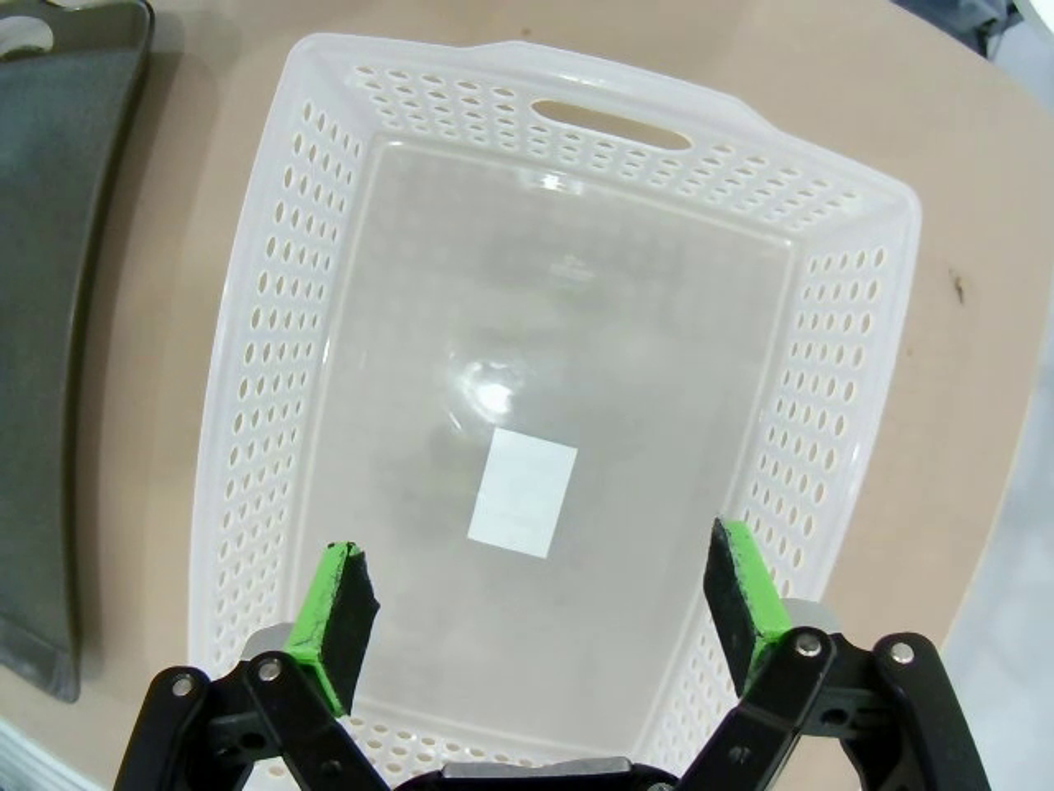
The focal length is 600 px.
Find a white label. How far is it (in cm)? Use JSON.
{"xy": [526, 490], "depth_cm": 25.4}
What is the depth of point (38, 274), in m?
0.237
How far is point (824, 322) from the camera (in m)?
0.212
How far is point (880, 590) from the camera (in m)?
0.261
